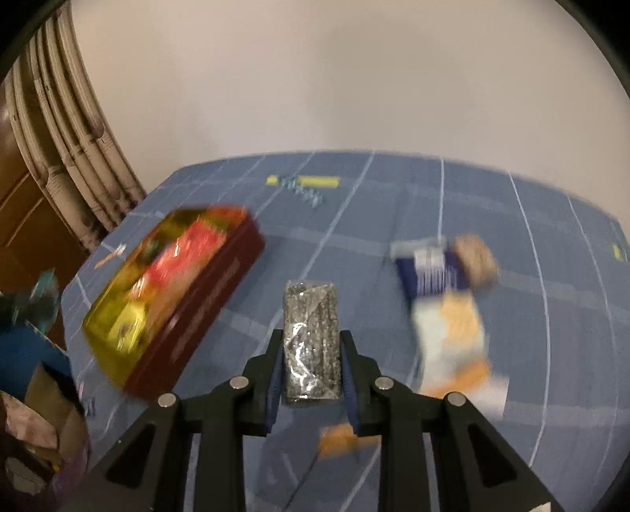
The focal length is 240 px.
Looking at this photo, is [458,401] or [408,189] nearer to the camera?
[458,401]

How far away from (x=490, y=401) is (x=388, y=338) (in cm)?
9.9

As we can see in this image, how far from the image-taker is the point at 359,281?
220mm

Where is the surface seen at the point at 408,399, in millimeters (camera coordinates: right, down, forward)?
(33, 42, 68)

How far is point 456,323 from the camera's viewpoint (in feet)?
0.501

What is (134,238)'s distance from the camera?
1.367 feet

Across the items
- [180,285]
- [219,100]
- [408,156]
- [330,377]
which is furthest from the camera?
[219,100]

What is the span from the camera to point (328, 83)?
12.81 inches

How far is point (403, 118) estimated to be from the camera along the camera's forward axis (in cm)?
31.9

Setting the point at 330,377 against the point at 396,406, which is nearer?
the point at 396,406

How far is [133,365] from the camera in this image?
0.153 m

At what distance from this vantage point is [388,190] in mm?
306

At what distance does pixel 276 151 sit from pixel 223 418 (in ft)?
1.773

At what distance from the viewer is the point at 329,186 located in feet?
1.131

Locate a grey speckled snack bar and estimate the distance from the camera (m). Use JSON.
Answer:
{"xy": [311, 339], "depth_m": 0.109}

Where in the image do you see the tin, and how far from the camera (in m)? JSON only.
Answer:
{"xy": [197, 307], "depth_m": 0.208}

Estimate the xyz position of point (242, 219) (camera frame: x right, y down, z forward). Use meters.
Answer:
(-0.072, -0.056, 0.247)

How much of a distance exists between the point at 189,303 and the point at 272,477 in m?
0.162

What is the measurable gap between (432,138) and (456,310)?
0.310 meters

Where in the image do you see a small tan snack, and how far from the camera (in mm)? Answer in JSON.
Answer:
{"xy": [474, 256], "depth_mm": 177}
